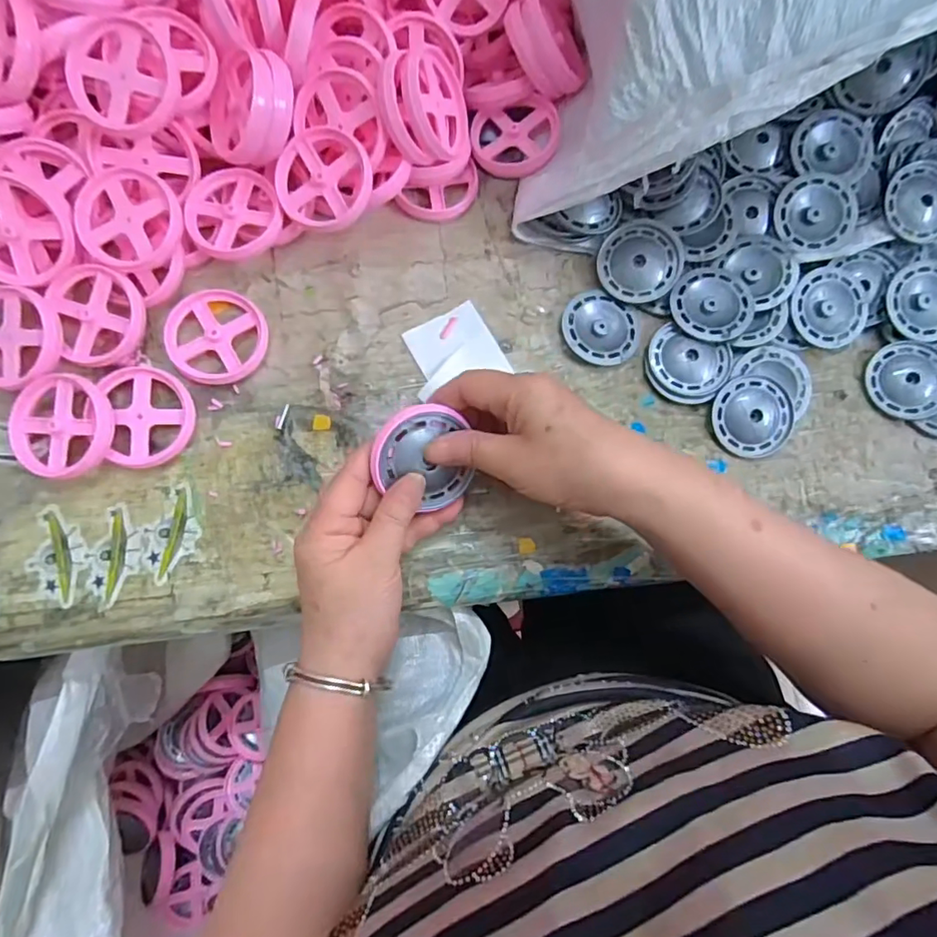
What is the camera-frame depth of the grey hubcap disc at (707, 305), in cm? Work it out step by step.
Edge pixels: (670, 305), (755, 305)
Real size across the view ~ 6.0 cm
Apparent size = 755 - 670 = 85 px
Focal length ~ 540 px
Distance = focal length * real size / apparent size = 540 * 6.0 / 85 = 38.1 cm
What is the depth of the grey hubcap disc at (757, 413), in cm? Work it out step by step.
Edge pixels: (710, 417), (794, 417)
Real size across the view ~ 5.9 cm
Apparent size = 794 - 710 = 84 px
Distance = focal length * real size / apparent size = 540 * 5.9 / 84 = 37.9 cm
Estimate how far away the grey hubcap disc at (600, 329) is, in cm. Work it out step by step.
Edge pixels: (560, 328), (639, 328)
Real size across the view ~ 5.7 cm
Apparent size = 639 - 560 = 79 px
Distance = focal length * real size / apparent size = 540 * 5.7 / 79 = 39.0 cm
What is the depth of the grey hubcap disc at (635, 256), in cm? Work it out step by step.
Edge pixels: (596, 261), (685, 261)
Real size across the view ~ 6.5 cm
Apparent size = 685 - 596 = 89 px
Distance = focal length * real size / apparent size = 540 * 6.5 / 89 = 39.4 cm
